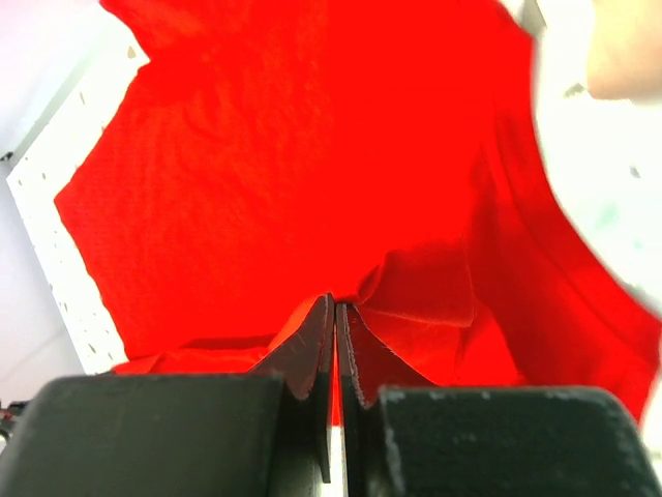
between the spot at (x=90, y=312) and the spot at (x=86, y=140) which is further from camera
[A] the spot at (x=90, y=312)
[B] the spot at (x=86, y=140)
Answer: A
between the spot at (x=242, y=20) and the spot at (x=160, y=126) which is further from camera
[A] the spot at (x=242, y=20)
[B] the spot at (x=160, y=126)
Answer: B
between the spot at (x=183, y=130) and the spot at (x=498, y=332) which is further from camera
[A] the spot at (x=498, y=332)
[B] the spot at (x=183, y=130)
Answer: B
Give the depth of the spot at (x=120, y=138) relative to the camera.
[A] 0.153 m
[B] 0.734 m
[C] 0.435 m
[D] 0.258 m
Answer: C
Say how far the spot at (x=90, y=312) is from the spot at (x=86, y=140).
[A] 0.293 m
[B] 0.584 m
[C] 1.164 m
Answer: A
